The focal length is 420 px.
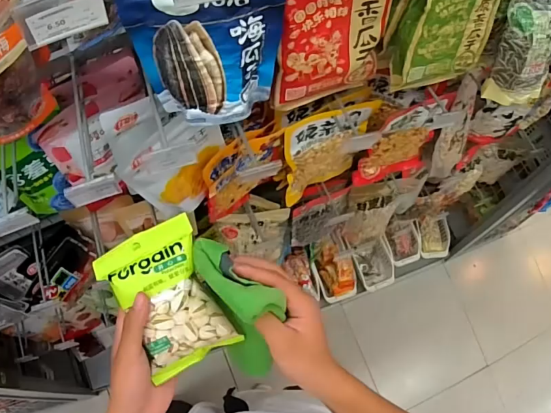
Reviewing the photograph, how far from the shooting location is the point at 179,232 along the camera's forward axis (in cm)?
39.1

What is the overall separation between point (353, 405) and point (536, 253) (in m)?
1.861

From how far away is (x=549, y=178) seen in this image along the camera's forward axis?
1.034 m

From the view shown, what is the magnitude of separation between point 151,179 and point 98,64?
207 mm

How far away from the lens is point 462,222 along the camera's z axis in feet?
5.280

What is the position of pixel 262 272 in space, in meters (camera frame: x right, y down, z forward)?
(-0.013, 0.062, 0.388)

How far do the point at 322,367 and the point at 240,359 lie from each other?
0.091 meters

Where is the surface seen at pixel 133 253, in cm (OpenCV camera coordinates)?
(-13.6, 4.2, 38.4)

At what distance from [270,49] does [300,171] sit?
1.104ft

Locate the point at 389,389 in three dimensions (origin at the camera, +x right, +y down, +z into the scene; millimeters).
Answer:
(430, 689, 1436)

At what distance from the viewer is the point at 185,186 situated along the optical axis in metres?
0.627

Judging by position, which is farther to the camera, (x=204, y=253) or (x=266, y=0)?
(x=204, y=253)

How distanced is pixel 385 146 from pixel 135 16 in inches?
20.83

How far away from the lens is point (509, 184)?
50.95 inches

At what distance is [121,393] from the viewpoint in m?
0.352

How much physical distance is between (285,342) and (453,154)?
661 millimetres

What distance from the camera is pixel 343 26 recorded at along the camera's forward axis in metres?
0.430

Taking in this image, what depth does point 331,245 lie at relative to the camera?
141.5 centimetres

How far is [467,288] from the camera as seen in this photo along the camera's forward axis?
1640 mm
